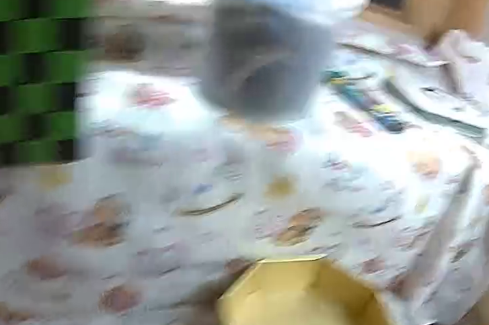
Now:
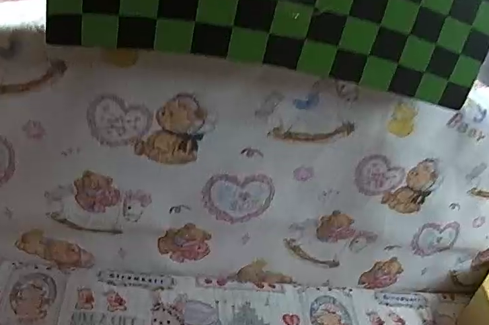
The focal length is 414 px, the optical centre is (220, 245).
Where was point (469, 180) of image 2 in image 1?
[167, 205]
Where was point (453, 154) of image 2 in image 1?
[131, 187]
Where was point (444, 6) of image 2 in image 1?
[8, 77]
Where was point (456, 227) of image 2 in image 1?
[178, 247]
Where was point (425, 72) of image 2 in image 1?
[18, 142]
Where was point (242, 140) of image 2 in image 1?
out of view
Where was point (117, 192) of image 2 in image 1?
out of view
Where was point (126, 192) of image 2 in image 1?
out of view
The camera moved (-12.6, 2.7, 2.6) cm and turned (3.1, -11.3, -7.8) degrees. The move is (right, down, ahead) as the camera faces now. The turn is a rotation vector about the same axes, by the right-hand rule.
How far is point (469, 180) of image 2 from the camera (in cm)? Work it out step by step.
Same point in image 1: (167, 205)
Lens distortion: too large to triangulate
Depth by eye ≈ 20.9 cm
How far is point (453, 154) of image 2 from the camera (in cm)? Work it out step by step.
Same point in image 1: (131, 187)
Lens distortion: too large to triangulate
Depth by eye ≈ 19.5 cm
